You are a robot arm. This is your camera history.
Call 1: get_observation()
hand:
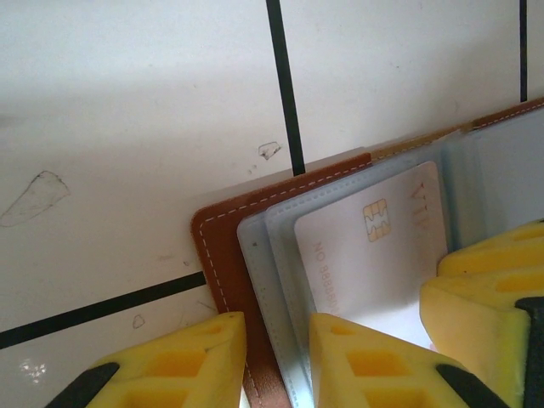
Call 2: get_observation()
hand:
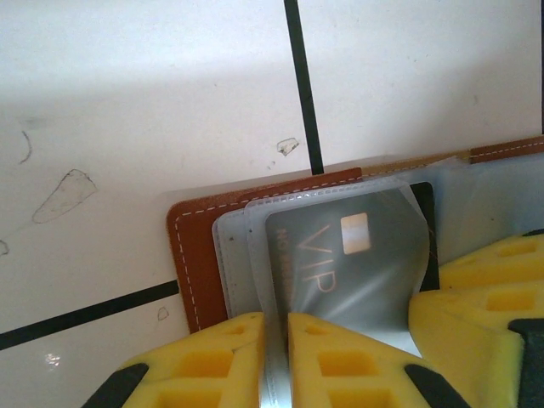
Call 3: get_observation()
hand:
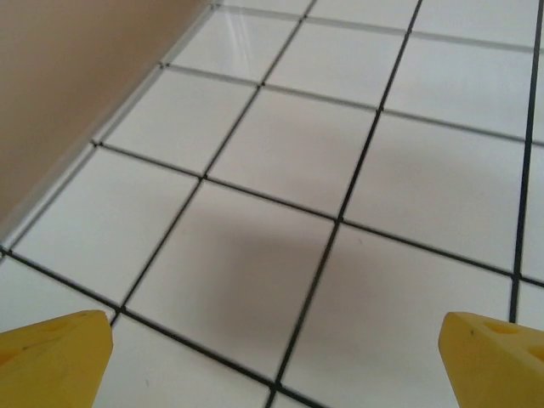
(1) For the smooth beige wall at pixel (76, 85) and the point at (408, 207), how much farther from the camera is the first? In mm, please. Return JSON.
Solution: {"result_mm": 83}
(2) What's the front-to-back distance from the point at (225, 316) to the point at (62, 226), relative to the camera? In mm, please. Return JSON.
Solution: {"result_mm": 46}
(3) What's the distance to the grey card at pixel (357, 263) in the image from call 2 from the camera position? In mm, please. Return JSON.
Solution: {"result_mm": 98}
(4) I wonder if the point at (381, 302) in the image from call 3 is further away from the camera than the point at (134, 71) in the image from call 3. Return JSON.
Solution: {"result": false}
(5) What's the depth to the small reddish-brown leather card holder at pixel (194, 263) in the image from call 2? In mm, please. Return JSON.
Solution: {"result_mm": 87}
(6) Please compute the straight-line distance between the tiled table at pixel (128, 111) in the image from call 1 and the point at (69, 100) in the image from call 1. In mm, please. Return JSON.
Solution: {"result_mm": 12}
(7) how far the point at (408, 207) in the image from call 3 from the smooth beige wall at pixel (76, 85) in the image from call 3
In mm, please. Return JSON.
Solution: {"result_mm": 291}
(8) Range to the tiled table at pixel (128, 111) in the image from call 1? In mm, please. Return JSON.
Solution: {"result_mm": 79}
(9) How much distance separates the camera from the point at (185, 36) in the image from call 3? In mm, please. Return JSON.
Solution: {"result_mm": 337}
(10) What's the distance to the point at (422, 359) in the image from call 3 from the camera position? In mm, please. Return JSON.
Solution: {"result_mm": 166}
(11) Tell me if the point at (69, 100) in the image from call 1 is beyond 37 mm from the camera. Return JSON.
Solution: {"result": true}
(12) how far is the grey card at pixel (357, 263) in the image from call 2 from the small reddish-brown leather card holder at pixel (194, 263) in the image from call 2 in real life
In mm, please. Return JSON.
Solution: {"result_mm": 46}
